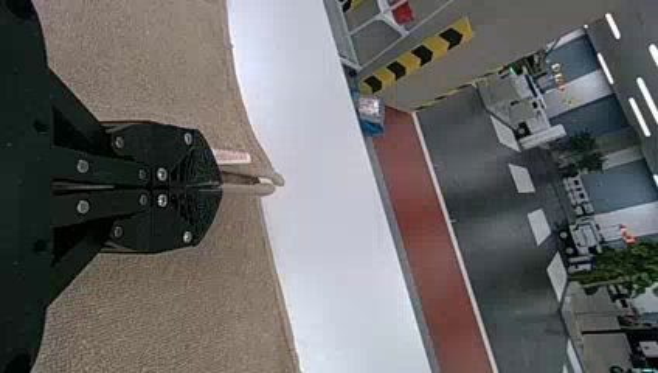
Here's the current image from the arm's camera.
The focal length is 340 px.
point column 640, row 185 distance from viewpoint	10.21 m
point column 511, row 316 distance from lens	3.53 m
point column 486, row 146 distance from viewpoint	5.17 m
point column 145, row 44/point column 309, row 202 closer to camera	point column 145, row 44
